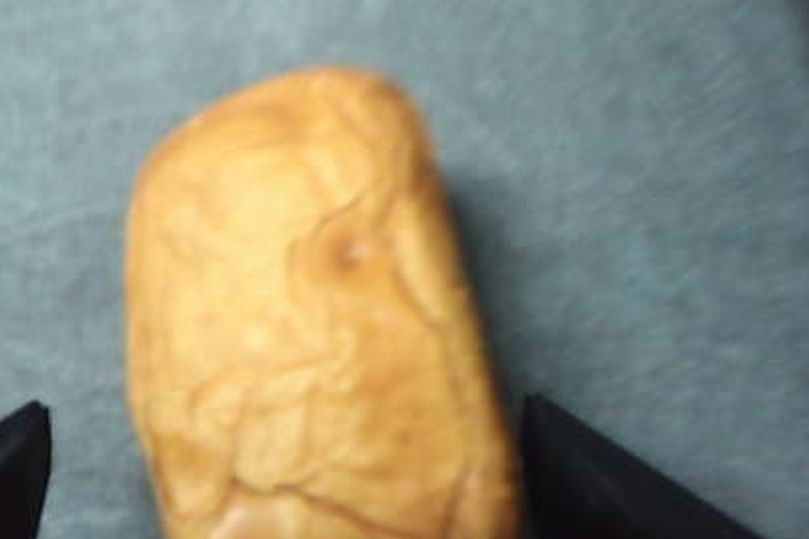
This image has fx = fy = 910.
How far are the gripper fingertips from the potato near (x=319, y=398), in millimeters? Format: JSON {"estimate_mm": 20}
